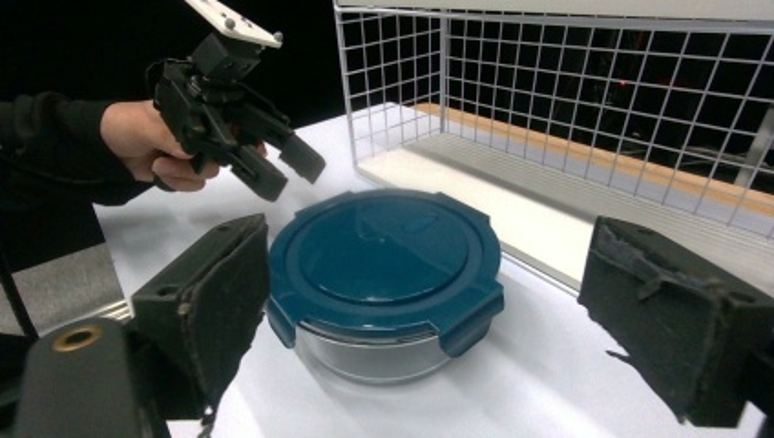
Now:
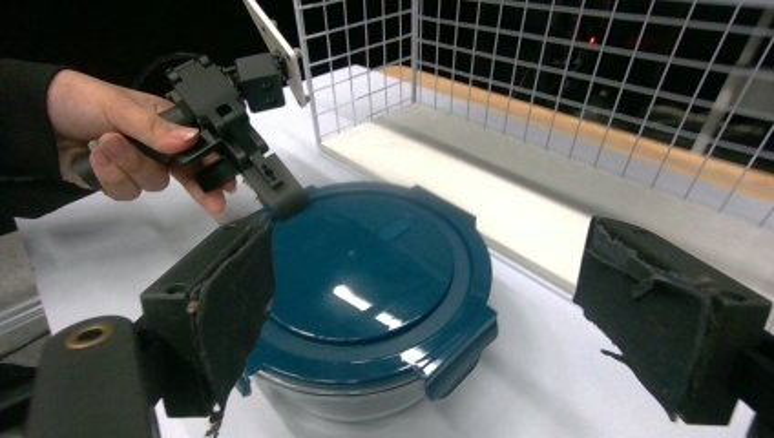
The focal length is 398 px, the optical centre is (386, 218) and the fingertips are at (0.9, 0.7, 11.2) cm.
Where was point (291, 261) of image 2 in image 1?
[329, 244]
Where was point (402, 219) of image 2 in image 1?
[425, 217]
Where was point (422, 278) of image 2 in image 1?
[439, 260]
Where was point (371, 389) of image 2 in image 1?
[393, 340]
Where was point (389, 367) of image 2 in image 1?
[407, 322]
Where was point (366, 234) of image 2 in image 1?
[393, 227]
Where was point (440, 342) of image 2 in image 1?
[452, 306]
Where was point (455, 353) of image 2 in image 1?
[465, 315]
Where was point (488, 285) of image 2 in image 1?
[497, 268]
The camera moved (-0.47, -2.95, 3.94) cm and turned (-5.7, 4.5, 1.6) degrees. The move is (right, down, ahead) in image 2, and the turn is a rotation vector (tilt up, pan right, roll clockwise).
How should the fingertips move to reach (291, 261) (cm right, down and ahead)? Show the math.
Same point in image 1: (329, 244)
Lens distortion: small
Corrected for the turn = (329, 244) rotated by (5.7, -4.5, -1.6) degrees = (297, 206)
Parallax in y = 206 − 261 = -55 px
Pixels from centre = 206 − 218 = -12 px
Depth = (focal length × move down − pixels from centre × move ahead) / parallax = (398 × (-2.95) − (-12) × 3.94) / (-55) = (-1174.1 − (-47.28)) / (-55) = -1126.82 / (-55) = 20.5 cm
Right of the camera = (x − centre x) × depth / focal length = (291 − 386) × 20.5 / 398 = -4.9 cm
Down from the camera = (y − centre y) × depth / focal length = (261 − 218) × 20.5 / 398 = 2.2 cm
Offset = (right, down, depth) − fingertips = (-4.9, 2.2, 20.5) − (0.9, 0.7, 11.2) = (-5.8, 1.5, 9.3) cm
Is that point where the fingertips would close? no
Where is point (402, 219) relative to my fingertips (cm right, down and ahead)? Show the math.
Same point in image 1: (425, 217)
Lens distortion: small
Corrected for the turn = (425, 217) rotated by (5.7, -4.5, -1.6) degrees = (393, 177)
Parallax in y = 177 − 219 = -42 px
Pixels from centre = 177 − 218 = -41 px
Depth = (focal length × move down − pixels from centre × move ahead) / parallax = (398 × (-2.95) − (-41) × 3.94) / (-42) = (-1174.1 − (-161.54)) / (-42) = -1012.56 / (-42) = 24.1 cm
Right of the camera = (x − centre x) × depth / focal length = (402 − 386) × 24.1 / 398 = 1.0 cm
Down from the camera = (y − centre y) × depth / focal length = (219 − 218) × 24.1 / 398 = 0.1 cm
Offset = (right, down, depth) − fingertips = (1.0, 0.1, 24.1) − (0.9, 0.7, 11.2) = (0.1, -0.6, 12.9) cm
Is that point where the fingertips would close? no
